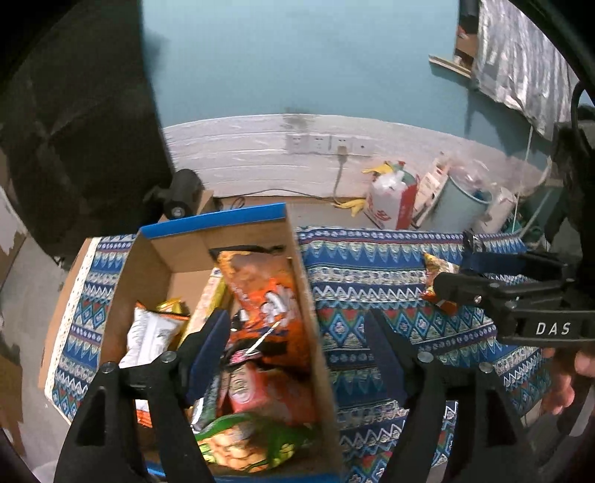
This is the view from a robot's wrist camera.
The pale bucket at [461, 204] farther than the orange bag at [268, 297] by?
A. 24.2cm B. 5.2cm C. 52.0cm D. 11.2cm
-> C
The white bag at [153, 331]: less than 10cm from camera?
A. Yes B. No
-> B
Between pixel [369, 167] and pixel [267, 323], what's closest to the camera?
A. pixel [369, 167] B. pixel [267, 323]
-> B
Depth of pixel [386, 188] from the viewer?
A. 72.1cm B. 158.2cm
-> A
